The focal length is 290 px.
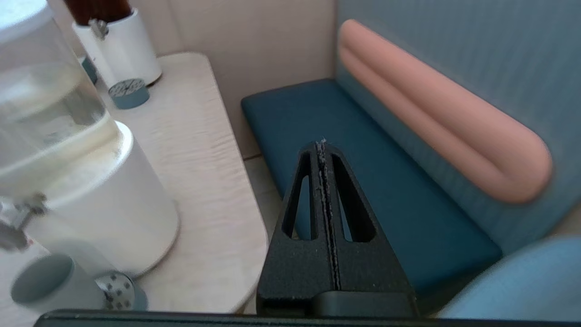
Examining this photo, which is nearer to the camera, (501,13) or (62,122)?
(62,122)

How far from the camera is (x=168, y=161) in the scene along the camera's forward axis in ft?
2.638

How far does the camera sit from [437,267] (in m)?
0.833

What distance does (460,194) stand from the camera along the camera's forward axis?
0.964 m

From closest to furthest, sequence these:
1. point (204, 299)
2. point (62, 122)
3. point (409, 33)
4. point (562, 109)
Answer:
point (62, 122)
point (204, 299)
point (562, 109)
point (409, 33)

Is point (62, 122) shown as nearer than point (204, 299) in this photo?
Yes

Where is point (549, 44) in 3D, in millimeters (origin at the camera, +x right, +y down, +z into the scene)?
(530, -248, 597)

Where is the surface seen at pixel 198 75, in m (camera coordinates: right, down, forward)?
(-0.380, -0.354, 1.162)

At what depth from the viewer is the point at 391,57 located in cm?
106.1

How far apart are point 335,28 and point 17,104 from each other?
1.407 m

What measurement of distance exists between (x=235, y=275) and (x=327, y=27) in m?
1.298

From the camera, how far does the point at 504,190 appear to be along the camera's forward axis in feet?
2.465

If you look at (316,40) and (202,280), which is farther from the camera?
(316,40)

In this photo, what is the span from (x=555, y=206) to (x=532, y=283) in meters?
0.347

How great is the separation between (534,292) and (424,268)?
16.50 inches

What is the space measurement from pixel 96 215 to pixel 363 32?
115.4 cm

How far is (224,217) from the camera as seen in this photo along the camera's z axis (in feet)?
2.106

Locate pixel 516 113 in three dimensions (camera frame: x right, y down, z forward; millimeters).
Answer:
(545, -123, 705)

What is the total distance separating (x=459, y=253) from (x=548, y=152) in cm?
36.4

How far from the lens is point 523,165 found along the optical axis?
2.240 ft

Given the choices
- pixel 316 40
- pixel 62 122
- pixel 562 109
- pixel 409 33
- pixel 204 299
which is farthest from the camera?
pixel 316 40

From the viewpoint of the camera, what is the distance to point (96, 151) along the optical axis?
40.2 cm

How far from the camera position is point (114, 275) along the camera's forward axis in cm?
50.5
